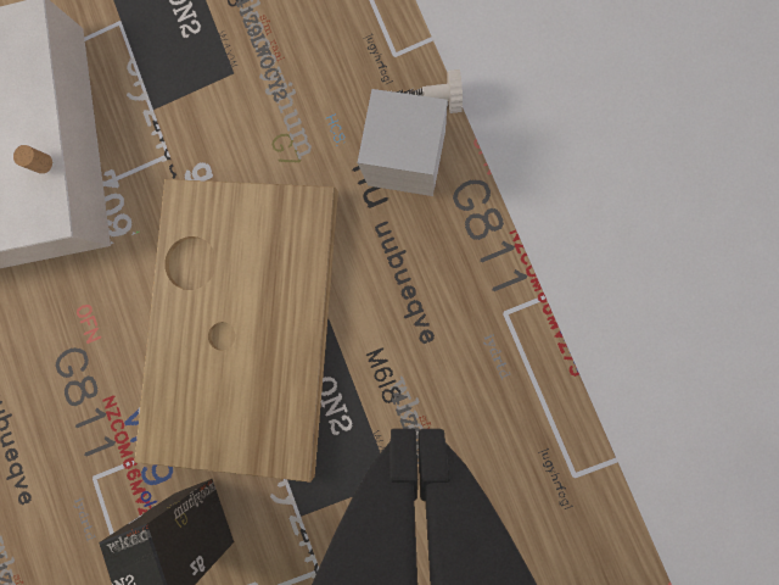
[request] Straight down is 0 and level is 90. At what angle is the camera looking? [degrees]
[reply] 7
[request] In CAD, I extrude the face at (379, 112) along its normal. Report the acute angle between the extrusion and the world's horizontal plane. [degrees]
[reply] 90
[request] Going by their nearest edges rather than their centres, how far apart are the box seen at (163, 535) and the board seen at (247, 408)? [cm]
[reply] 0.6
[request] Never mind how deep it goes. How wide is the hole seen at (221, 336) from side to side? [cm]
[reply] 1.4
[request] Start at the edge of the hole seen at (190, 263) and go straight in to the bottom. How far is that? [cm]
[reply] 0.4
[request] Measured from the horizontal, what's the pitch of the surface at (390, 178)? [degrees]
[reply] 90
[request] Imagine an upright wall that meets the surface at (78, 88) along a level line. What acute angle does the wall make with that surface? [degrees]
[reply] 0
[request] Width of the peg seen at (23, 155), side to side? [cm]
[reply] 1.0
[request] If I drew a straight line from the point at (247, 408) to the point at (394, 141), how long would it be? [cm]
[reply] 14.3
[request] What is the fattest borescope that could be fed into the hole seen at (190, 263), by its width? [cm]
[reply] 2.7
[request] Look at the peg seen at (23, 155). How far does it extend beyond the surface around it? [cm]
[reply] 1.1
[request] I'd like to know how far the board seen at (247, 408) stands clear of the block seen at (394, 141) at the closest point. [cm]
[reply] 1.6
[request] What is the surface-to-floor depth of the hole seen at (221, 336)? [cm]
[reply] 0.3
